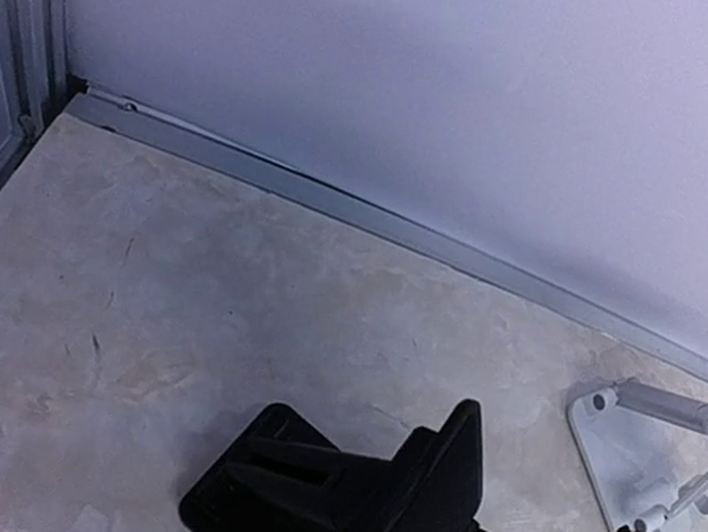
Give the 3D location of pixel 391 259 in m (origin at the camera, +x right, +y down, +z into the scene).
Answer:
(0.021, -0.004, 0.311)

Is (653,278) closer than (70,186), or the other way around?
(70,186)

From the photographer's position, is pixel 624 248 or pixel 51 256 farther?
pixel 624 248

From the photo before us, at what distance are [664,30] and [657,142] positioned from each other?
0.066m

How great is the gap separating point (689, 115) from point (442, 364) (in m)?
0.182

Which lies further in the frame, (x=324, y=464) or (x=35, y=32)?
(x=35, y=32)

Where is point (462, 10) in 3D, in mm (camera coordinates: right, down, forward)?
(48, -115, 232)

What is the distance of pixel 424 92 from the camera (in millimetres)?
274

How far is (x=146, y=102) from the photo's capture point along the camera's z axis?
12.91 inches

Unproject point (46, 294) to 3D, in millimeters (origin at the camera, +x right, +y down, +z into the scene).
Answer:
(-145, 12, 238)

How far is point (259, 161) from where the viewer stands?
1.099 feet

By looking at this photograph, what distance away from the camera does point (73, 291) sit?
244 millimetres

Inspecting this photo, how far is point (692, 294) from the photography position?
1.110 ft

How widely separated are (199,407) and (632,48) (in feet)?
0.832

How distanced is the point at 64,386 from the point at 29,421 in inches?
0.89

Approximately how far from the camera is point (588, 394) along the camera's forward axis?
0.310m

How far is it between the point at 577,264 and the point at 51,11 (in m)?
0.357

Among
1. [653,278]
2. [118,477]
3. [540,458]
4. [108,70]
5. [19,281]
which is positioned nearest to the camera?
[118,477]

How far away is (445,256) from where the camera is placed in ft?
1.128

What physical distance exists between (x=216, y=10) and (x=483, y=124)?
0.490 feet

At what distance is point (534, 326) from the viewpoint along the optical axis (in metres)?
0.321

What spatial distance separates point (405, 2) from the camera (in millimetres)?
236

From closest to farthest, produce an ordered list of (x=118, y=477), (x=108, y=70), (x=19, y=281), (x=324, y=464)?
(x=324, y=464), (x=118, y=477), (x=19, y=281), (x=108, y=70)
